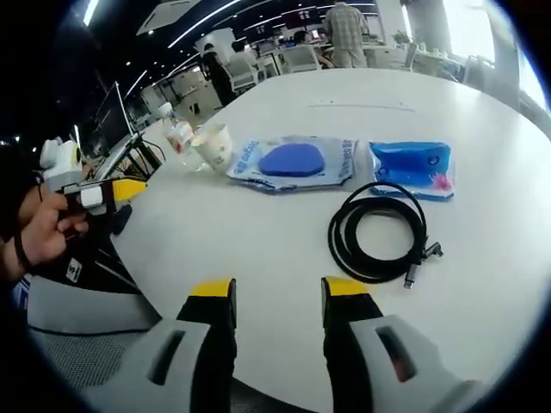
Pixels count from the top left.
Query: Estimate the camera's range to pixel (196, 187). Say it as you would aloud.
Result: Three hundred forty-six millimetres
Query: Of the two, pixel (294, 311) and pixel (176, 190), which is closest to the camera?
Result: Pixel (294, 311)
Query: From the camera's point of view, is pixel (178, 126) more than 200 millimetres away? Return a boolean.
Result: True
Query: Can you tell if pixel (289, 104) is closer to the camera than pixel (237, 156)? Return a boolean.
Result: False
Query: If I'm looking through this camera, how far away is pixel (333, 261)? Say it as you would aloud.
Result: One hundred seventy-four millimetres
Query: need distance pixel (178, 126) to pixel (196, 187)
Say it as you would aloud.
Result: One hundred thirty-four millimetres
